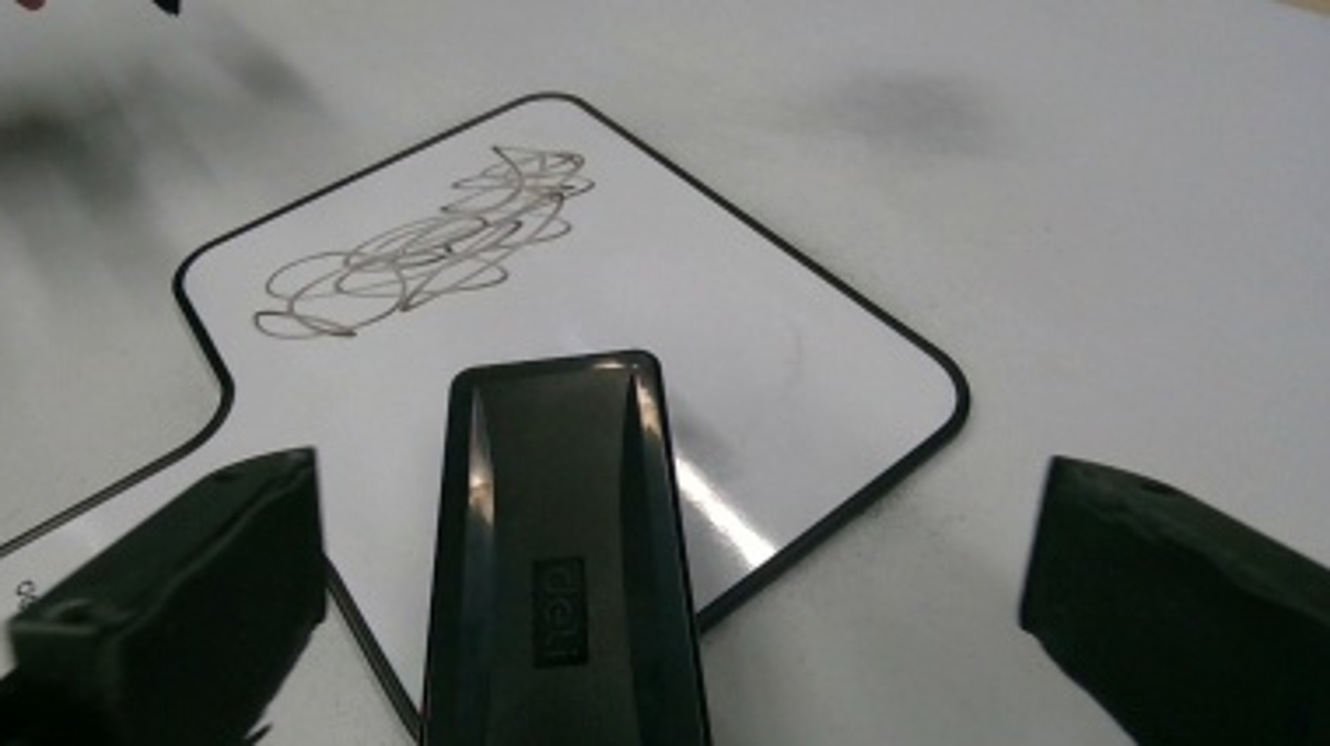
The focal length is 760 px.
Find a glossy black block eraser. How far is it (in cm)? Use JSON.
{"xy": [561, 593], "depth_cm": 14.1}
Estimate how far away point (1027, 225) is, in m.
0.24
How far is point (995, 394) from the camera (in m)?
0.20
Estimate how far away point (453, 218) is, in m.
0.26
